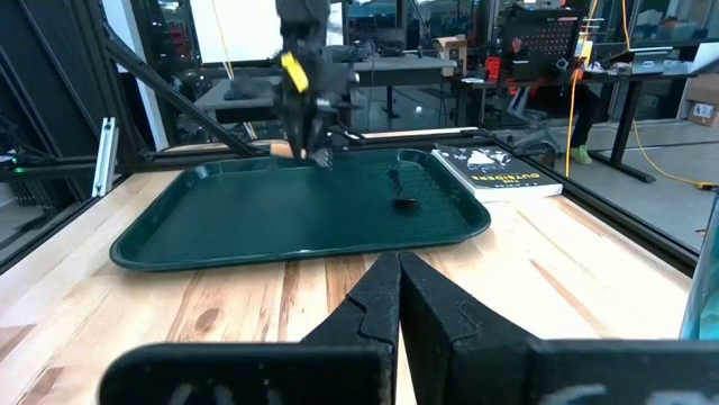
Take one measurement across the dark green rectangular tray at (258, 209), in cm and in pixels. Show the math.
Physical span ≈ 44.4 cm
Opposite edges: (134, 222), (466, 190)
Span in pixels = √((466 − 134)² + (222 − 190)²) = 334 px
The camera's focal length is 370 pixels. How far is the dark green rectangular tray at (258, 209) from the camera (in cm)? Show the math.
Distance from the camera = focal length × physical span / span in pixels = 370 × 44.4 / 334 = 49.2 cm
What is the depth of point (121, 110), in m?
0.656
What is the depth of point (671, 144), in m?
3.339
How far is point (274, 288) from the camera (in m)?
0.376
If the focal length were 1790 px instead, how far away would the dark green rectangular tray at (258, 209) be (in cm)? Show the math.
Distance from the camera = focal length × physical span / span in pixels = 1790 × 44.4 / 334 = 238.0 cm
